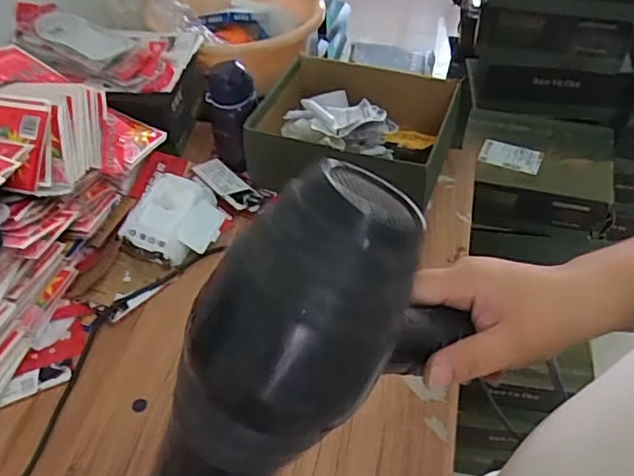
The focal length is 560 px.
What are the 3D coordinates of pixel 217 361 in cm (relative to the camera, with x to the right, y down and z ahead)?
(-4.0, 5.0, 22.4)

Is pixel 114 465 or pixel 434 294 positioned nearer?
pixel 434 294

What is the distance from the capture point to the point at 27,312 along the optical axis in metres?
0.789

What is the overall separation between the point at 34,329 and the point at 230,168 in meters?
0.436

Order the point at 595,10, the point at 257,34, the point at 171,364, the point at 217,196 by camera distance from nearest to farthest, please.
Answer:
the point at 171,364
the point at 217,196
the point at 595,10
the point at 257,34

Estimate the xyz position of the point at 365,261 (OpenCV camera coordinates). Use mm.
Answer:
(19, 9, 211)

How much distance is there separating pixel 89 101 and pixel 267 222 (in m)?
0.735

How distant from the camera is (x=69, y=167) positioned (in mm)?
825

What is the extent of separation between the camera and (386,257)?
213 mm

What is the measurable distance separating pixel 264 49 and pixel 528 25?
0.564m

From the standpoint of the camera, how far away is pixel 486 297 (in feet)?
0.990

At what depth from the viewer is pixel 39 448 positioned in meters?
0.716

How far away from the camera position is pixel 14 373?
0.797m

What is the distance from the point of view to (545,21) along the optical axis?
1.192 meters

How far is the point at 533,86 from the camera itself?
1.296 m

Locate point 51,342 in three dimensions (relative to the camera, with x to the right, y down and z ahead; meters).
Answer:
(-0.383, 0.154, 0.818)

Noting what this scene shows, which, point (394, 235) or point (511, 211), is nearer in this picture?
point (394, 235)

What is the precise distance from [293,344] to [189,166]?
2.797 feet

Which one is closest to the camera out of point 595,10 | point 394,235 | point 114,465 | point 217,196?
point 394,235

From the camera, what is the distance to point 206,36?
1.221 m

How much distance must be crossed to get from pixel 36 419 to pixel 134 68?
0.602 metres

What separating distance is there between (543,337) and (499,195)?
931 mm

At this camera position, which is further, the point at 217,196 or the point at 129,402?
the point at 217,196
